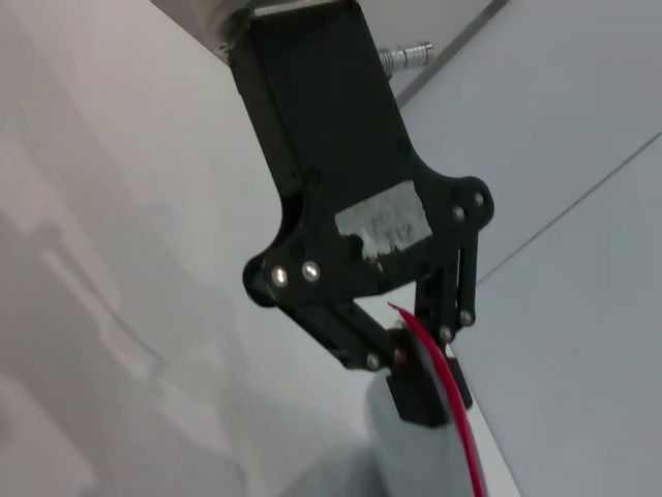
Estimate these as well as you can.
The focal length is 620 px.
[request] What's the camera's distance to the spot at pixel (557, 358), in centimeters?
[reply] Maybe 50.7 centimeters.
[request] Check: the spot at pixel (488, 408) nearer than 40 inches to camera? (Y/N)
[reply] Y.
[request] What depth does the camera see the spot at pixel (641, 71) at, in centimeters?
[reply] The depth is 55.4 centimeters.
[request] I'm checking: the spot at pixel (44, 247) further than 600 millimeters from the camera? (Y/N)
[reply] N.
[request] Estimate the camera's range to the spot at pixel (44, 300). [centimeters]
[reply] It's roughly 21.8 centimeters from the lens.
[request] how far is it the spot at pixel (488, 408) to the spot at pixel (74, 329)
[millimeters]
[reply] It comes to 399 millimeters.
